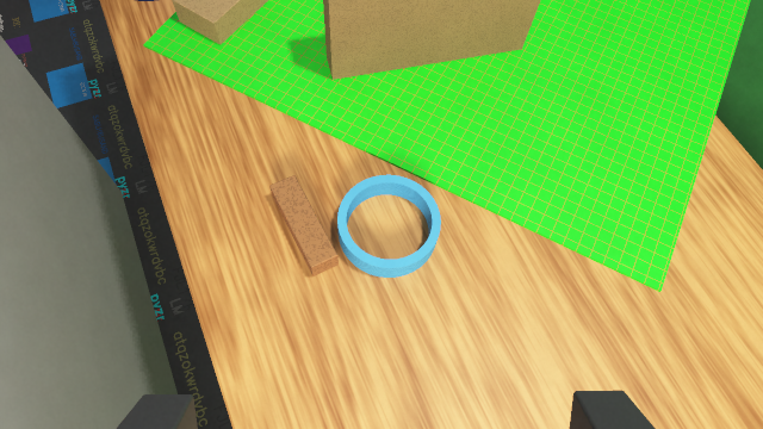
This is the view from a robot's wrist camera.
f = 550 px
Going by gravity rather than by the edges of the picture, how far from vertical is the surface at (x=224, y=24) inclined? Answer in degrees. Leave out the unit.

1

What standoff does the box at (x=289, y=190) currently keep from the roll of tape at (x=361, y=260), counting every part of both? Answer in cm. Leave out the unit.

0.9

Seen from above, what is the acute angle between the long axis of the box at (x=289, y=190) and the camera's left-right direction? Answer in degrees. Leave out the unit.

62

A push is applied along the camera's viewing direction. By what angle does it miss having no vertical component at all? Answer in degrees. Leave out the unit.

63

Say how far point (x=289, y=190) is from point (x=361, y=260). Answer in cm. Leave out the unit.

9.4

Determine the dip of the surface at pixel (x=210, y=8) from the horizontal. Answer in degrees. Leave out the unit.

0

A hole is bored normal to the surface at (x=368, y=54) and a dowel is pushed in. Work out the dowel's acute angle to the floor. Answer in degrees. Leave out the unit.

0

